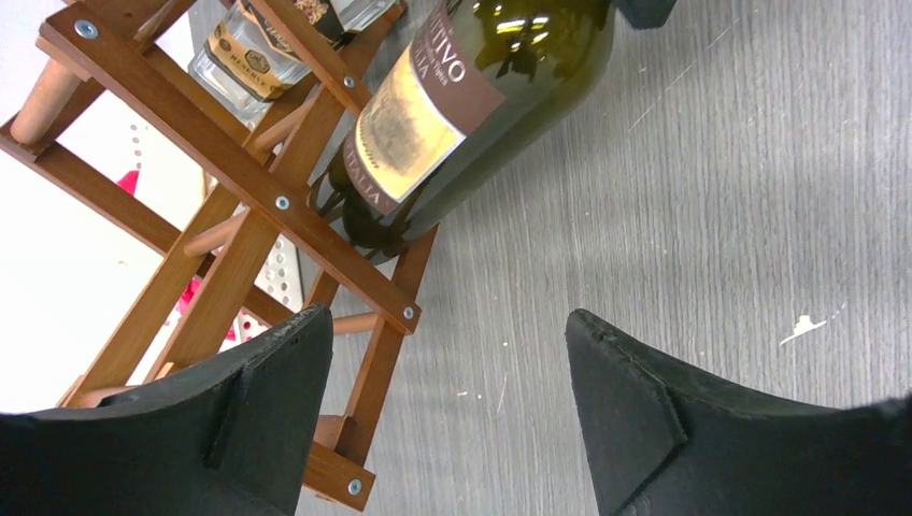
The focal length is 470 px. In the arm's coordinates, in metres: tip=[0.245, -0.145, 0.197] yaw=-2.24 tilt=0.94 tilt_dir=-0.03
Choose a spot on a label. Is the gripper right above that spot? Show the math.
Label: pixel (435, 99)
Spot straight below the gripper: (633, 252)
Gap right in the image ≈ -0.043 m
Gap up in the image ≈ 0.077 m
Image right, in the arm's axes = (cos(yaw), sin(yaw)) = (cos(-2.24), sin(-2.24)) = (-0.620, -0.784)
Image up, in the arm's axes = (-sin(yaw), cos(yaw)) = (0.784, -0.620)
Move = gap right · image right + gap up · image up = -0.043 · (-0.620, -0.784) + 0.077 · (0.784, -0.620) = (0.087, -0.014) m
Goal = tip + move = (0.245, -0.145) + (0.087, -0.014) = (0.332, -0.159) m
Length of the move = √(0.087² + (-0.014)²) = 0.088 m
Lined up (within 0.02 m)? 0.088 ≥ 0.02, so no
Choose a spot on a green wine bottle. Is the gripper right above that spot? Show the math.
Green wine bottle: pixel (498, 67)
Spot straight below the gripper: (633, 252)
Gap right in the image ≈ -0.014 m
Gap up in the image ≈ 0.087 m
Image right, in the arm's axes = (cos(yaw), sin(yaw)) = (cos(-2.24), sin(-2.24)) = (-0.620, -0.784)
Image up, in the arm's axes = (-sin(yaw), cos(yaw)) = (0.784, -0.620)
Move = gap right · image right + gap up · image up = -0.014 · (-0.620, -0.784) + 0.087 · (0.784, -0.620) = (0.077, -0.043) m
Goal = tip + move = (0.245, -0.145) + (0.077, -0.043) = (0.322, -0.188) m
Length of the move = √(0.077² + (-0.043)²) = 0.088 m
Lined up (within 0.02 m)? 0.088 ≥ 0.02, so no
